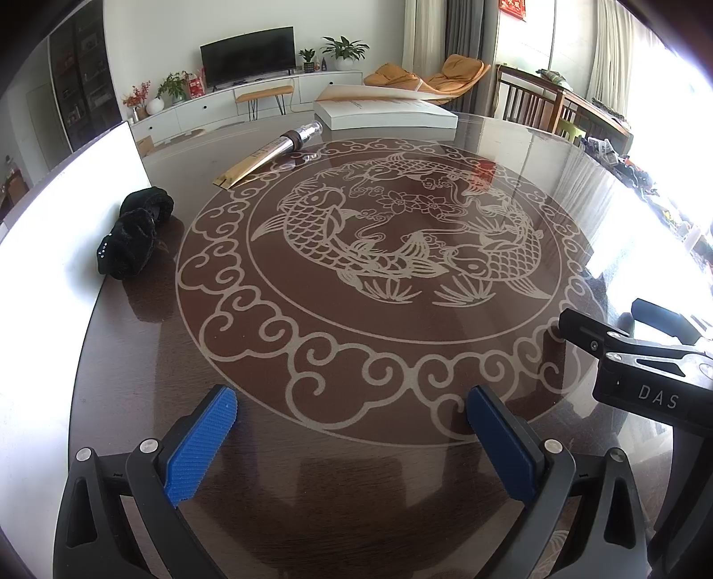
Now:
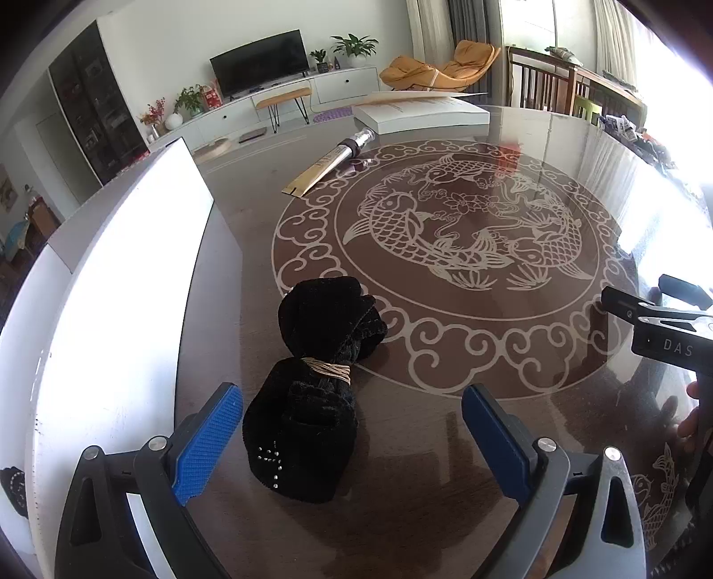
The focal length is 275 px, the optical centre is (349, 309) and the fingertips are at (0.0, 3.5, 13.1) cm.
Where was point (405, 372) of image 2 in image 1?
[281, 397]
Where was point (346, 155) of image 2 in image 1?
[286, 148]
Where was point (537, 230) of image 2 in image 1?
[486, 237]
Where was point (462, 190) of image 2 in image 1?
[403, 189]
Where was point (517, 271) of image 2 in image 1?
[451, 283]
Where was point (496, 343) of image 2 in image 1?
[405, 371]
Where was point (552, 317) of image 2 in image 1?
[489, 343]
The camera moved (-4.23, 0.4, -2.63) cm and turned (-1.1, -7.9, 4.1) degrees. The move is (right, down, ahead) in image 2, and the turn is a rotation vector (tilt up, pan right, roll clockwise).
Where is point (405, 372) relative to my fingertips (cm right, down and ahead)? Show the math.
Same point in image 1: (281, 397)
Lens distortion: small
With the camera's turn undone = (281, 397) rotated by (1.1, 7.9, -4.1) degrees = (326, 392)
Parallax in x = 326 - 405 = -79 px
Pixels from centre = 326 - 349 = -23 px
Depth = (focal length · move right - pixels from centre · move ahead) / parallax = (275 · (-4.23) - (-23) · (-2.63)) / (-79) = (-1163.25 - 60.49) / (-79) = -1223.74 / (-79) = 15.5 cm
Right of the camera = (x - centre x) · depth / focal length = (405 - 349) · 15.5 / 275 = 3.2 cm
Down from the camera = (y - centre y) · depth / focal length = (372 - 309) · 15.5 / 275 = 3.6 cm
Offset = (right, down, depth) - fingertips = (3.2, 3.6, 15.5) - (0.0, 3.5, 13.1) = (3.2, 0.1, 2.4) cm
Between the fingers? no
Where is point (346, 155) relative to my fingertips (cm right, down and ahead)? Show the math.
Same point in image 1: (286, 148)
Lens distortion: too large to triangulate
Depth by eye ≈ 28.3 cm
Right of the camera ≈ -0.3 cm
Down from the camera ≈ -17.8 cm
Offset = (right, down, depth) - fingertips = (-0.3, -17.8, 28.3) - (0.0, 3.5, 13.1) = (-0.3, -21.3, 15.2) cm
Between the fingers? no
